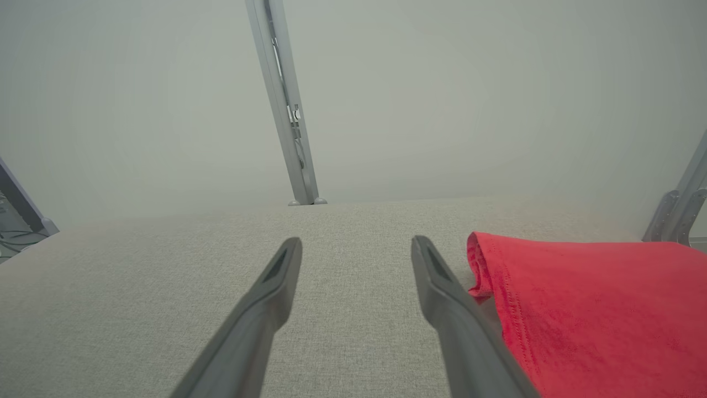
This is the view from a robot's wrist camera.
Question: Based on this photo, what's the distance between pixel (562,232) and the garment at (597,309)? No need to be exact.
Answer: Straight line: 8 inches.

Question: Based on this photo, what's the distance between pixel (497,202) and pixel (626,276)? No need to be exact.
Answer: Straight line: 10 inches.

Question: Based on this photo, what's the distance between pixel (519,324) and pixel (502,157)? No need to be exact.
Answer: Straight line: 24 inches.

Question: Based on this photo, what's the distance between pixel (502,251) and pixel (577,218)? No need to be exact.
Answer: Straight line: 10 inches.

